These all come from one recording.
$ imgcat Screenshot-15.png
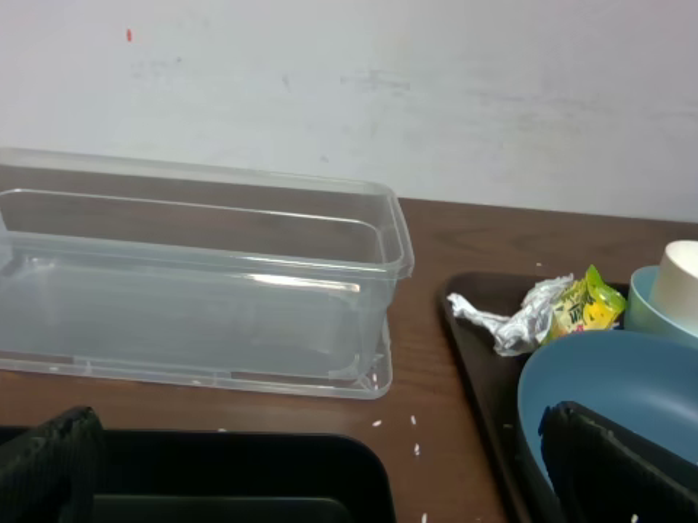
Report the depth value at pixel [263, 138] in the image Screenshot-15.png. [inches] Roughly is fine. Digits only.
22
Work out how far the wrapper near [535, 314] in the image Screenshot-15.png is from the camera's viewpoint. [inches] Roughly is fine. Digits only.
14
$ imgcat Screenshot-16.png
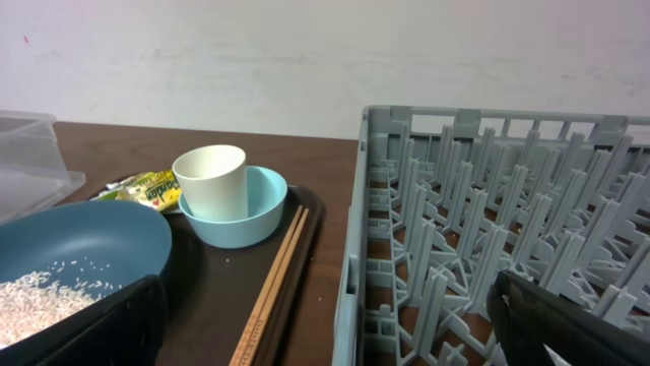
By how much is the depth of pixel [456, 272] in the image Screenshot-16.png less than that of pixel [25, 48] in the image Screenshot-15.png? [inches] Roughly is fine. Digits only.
7
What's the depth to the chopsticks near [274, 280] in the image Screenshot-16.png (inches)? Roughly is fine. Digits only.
12
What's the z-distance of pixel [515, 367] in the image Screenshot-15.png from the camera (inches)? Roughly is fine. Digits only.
14
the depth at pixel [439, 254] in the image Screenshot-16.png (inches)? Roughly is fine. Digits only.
13
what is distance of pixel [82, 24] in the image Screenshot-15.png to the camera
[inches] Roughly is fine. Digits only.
19
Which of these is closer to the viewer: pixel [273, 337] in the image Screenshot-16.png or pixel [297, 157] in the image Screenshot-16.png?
pixel [273, 337] in the image Screenshot-16.png
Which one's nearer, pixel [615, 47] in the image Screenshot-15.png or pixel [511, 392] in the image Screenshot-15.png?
pixel [511, 392] in the image Screenshot-15.png
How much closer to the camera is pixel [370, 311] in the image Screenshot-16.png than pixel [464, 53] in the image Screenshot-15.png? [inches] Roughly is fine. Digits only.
11
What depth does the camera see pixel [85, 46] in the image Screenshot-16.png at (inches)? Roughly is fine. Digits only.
24
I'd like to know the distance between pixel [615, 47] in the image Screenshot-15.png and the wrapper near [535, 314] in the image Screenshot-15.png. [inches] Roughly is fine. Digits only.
15
